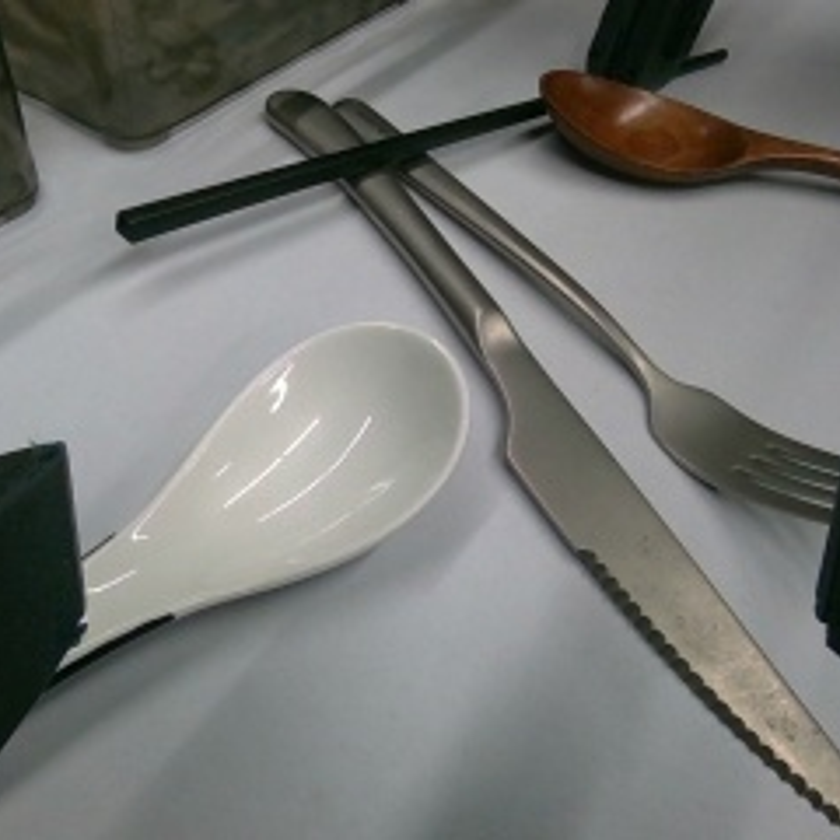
the white spoon at (327, 453) long side: 8 cm
direct distance the fork at (754, 463)–the white spoon at (327, 453): 9 cm
nearer the camera, the brown wooden spoon at (642, 131) or the fork: The fork
